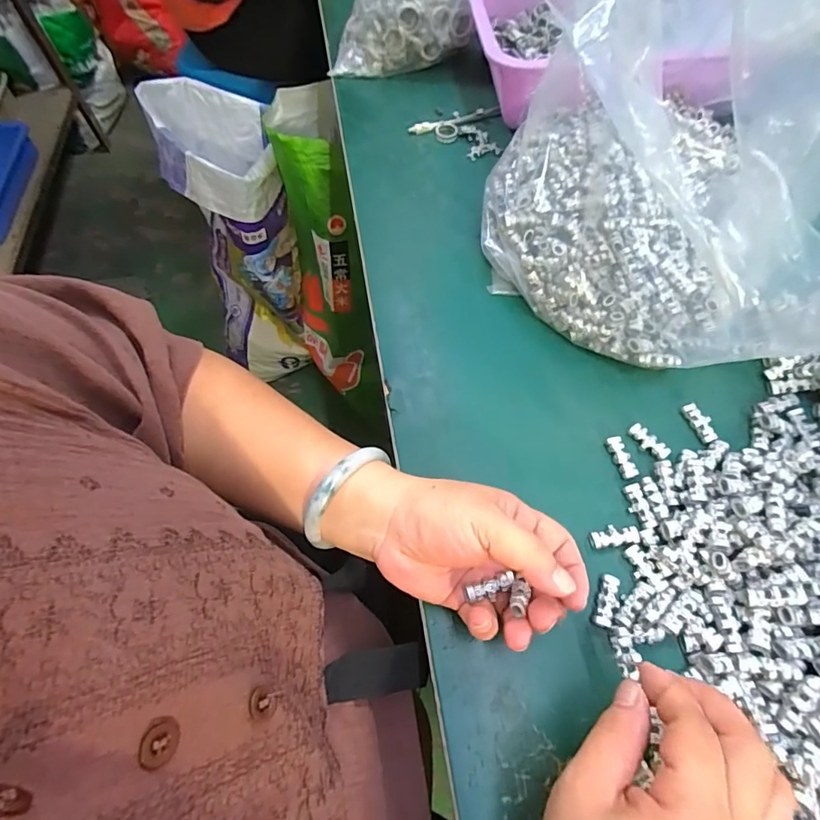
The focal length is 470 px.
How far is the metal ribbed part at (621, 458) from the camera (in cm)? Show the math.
Opposite edges: (610, 437), (632, 479)
True span ≈ 3.4 cm
Span in pixels = √((632 - 610)² + (479 - 437)²) = 47 px
Distance from the camera = focal length × true span / span in pixels = 470 × 3.4 / 47 = 34.0 cm
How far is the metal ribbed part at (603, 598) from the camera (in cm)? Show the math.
Opposite edges: (613, 575), (601, 628)
True span ≈ 3.3 cm
Span in pixels = √((613 - 601)² + (628 - 575)²) = 54 px
Distance from the camera = focal length × true span / span in pixels = 470 × 3.3 / 54 = 28.7 cm
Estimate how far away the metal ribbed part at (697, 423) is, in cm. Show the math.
Opposite edges: (688, 404), (714, 442)
True span ≈ 3.3 cm
Span in pixels = √((714 - 688)² + (442 - 404)²) = 46 px
Distance from the camera = focal length × true span / span in pixels = 470 × 3.3 / 46 = 33.7 cm
